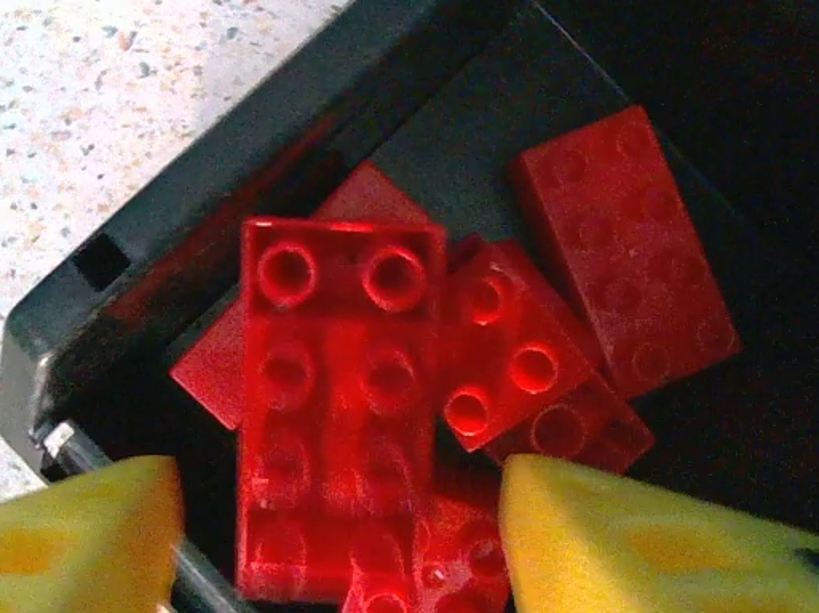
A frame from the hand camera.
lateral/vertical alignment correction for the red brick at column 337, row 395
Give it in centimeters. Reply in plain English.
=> Shift 0.0 cm to the left and 0.7 cm up.
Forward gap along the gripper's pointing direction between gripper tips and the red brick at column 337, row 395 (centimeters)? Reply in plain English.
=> 1.3 cm forward.
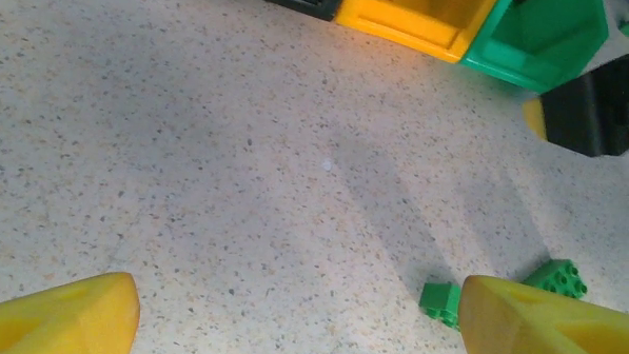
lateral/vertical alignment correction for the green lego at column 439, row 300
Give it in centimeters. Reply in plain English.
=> Shift 10.4 cm to the right and 16.3 cm down.
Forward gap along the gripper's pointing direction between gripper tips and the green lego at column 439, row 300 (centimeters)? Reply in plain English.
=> 14.8 cm forward.
